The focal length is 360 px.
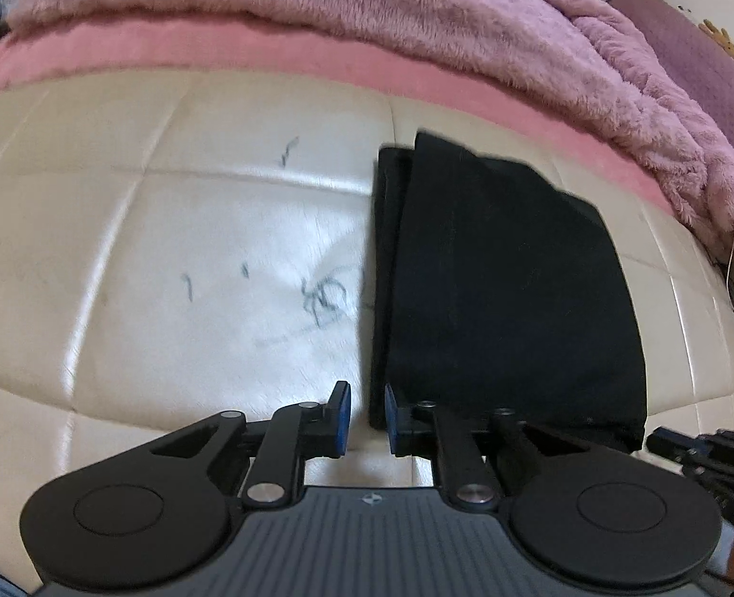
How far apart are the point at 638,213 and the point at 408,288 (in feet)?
1.467

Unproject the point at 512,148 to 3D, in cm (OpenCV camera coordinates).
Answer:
(16.3, -17.0, 35.2)

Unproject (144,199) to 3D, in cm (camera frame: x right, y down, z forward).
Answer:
(-16.2, -7.3, 21.4)

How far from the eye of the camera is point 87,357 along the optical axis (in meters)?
0.165

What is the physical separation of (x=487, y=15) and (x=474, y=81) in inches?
3.90

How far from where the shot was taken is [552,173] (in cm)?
35.6

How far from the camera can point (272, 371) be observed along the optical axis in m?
0.194

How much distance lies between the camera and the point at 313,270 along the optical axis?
224 millimetres

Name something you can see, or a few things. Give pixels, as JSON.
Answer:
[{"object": "black pants", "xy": [508, 282]}]

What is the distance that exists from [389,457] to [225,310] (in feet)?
0.420

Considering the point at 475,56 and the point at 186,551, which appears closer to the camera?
the point at 186,551

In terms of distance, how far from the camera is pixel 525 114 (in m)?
0.389

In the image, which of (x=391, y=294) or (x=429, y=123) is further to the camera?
(x=429, y=123)

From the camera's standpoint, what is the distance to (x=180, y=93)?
265 millimetres

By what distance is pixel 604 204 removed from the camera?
1.218 feet

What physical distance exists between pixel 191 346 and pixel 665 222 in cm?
67.4

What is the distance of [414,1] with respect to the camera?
0.304 meters

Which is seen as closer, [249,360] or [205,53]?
[249,360]
